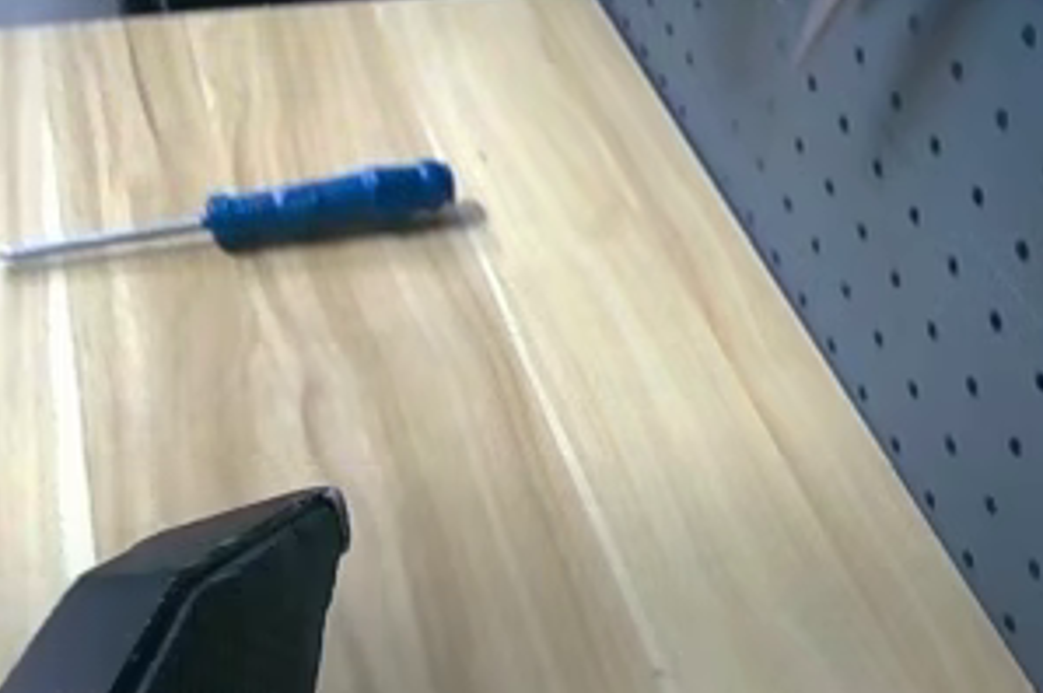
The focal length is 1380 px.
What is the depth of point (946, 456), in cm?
40.9
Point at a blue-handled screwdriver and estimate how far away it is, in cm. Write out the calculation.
Pixel: (386, 197)
Endpoints: (3, 261), (451, 186)
Size in pixels = √((451 − 3)² + (261 − 186)²) = 454 px
True size ≈ 15.2 cm
Depth = focal length × true size ÷ size in pixels = 1380 × 15.2 ÷ 454 = 46.2 cm
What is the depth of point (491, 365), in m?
0.44
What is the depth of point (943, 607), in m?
0.39
